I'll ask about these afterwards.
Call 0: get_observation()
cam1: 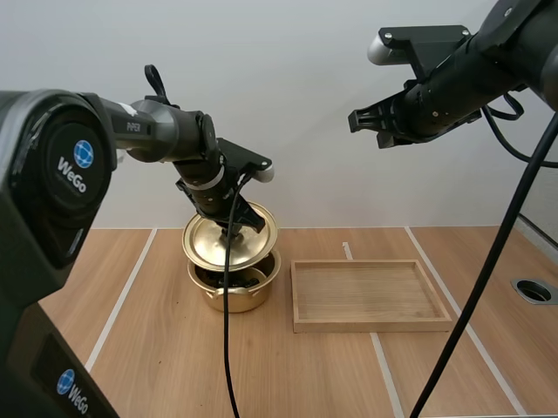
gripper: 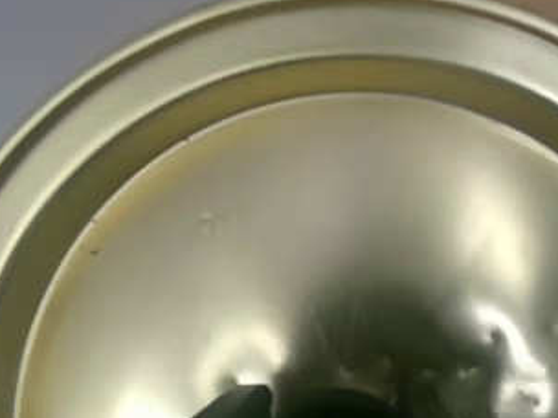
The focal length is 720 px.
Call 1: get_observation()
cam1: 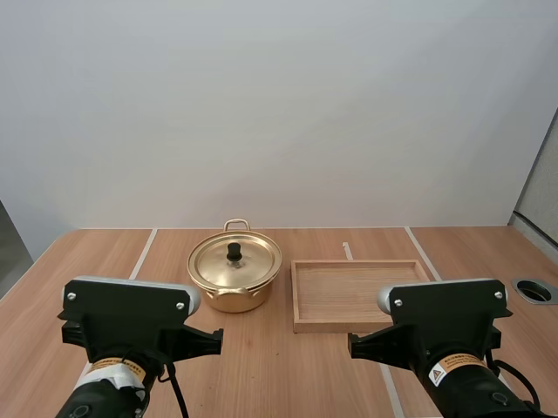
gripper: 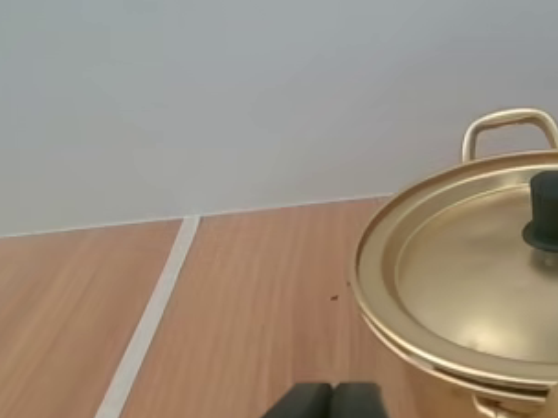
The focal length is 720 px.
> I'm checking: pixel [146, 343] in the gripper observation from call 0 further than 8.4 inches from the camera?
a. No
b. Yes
a. No
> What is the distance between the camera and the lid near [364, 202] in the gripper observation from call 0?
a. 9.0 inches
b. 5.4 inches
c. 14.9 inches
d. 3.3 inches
b. 5.4 inches
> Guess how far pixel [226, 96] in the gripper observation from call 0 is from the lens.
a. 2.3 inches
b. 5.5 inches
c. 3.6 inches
b. 5.5 inches
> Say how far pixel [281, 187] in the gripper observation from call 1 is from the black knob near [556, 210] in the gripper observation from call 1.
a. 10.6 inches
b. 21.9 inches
a. 10.6 inches
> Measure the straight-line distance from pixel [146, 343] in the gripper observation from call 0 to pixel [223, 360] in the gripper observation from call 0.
0.6 inches
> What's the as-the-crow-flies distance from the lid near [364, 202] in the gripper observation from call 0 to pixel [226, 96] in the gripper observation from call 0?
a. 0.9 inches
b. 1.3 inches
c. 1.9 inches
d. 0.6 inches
b. 1.3 inches
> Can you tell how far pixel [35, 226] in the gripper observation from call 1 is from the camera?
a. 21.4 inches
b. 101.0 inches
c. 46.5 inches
a. 21.4 inches
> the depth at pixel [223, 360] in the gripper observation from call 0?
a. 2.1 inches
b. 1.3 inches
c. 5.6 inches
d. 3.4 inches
c. 5.6 inches
